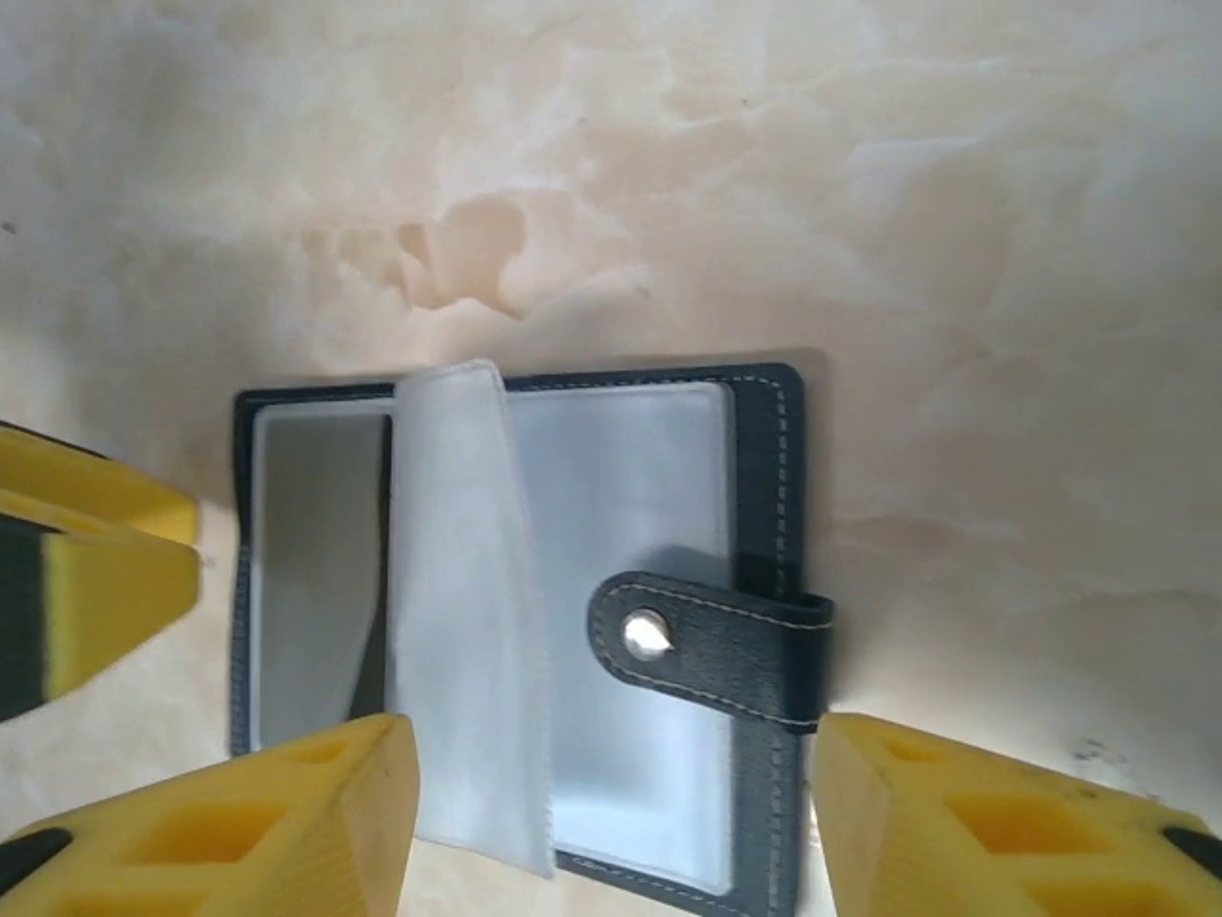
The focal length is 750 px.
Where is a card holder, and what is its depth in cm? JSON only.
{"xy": [634, 616], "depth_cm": 14.1}
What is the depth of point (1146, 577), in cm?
11.1
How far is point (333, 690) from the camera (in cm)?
18.7
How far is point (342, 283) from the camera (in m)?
0.197
